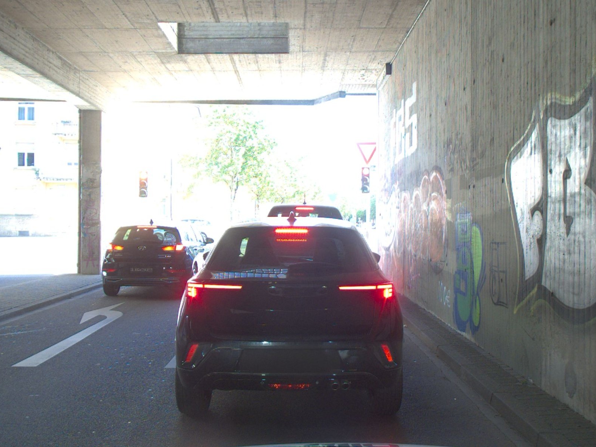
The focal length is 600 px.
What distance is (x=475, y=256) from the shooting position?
24.0 ft

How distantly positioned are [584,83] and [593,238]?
1.15m

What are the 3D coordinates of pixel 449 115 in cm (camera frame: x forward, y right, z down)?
(859, 218, -149)

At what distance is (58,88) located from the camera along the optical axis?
42.4 ft

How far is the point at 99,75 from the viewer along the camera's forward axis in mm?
14289

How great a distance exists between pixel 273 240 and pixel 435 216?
5256 millimetres

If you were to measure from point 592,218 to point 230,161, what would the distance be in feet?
171

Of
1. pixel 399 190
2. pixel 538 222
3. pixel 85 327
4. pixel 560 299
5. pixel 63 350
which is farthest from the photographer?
pixel 399 190

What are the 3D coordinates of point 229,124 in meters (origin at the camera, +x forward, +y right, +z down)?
(55.41, -6.26, -8.64)

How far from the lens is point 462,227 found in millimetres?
7854

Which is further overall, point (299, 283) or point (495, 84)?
point (495, 84)

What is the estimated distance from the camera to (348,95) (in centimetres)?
1675

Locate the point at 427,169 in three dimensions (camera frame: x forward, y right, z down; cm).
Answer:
(997, 217, -85)

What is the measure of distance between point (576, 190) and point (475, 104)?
287 cm

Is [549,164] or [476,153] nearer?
[549,164]

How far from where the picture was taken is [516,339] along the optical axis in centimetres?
597

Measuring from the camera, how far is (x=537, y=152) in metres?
5.47

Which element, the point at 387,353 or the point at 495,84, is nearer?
the point at 387,353

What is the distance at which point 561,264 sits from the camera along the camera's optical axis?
16.2ft

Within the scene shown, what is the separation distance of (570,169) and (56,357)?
5.58 metres

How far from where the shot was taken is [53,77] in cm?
1238

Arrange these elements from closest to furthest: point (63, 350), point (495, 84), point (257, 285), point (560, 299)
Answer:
1. point (257, 285)
2. point (560, 299)
3. point (495, 84)
4. point (63, 350)

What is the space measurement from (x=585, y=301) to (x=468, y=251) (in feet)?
10.2
